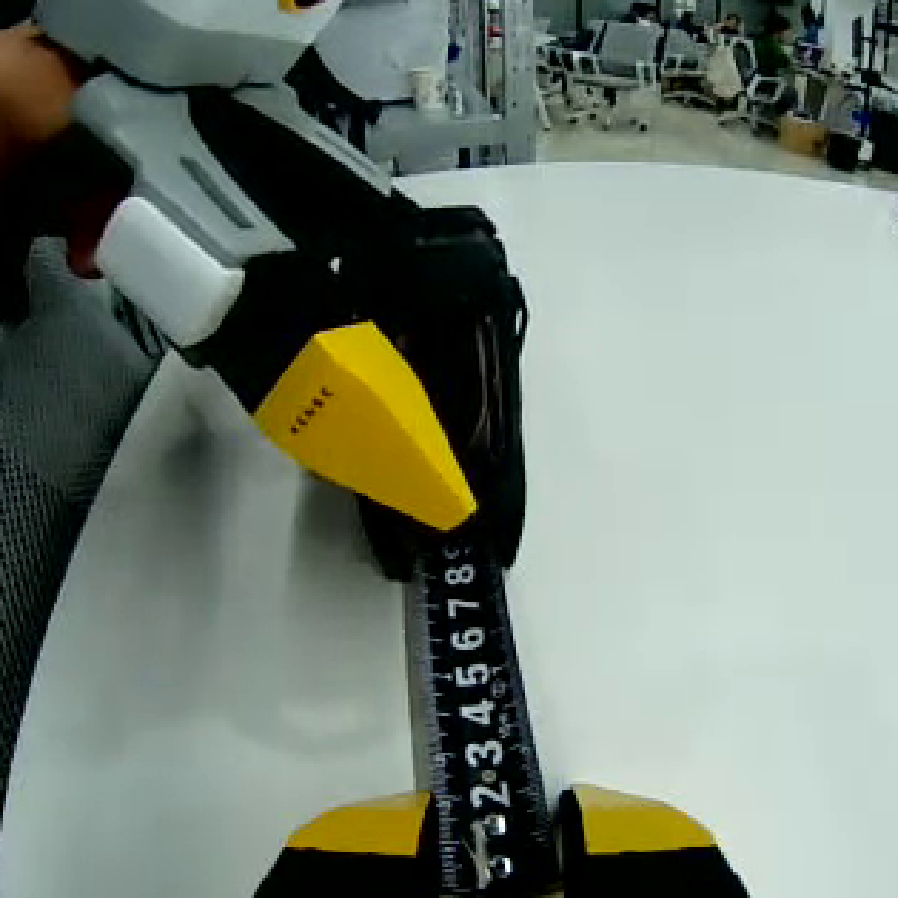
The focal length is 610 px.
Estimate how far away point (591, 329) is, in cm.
26.3
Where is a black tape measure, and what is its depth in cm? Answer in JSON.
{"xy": [480, 765], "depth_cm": 11.8}
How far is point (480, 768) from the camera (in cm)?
11.7
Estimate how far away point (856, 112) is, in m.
3.000
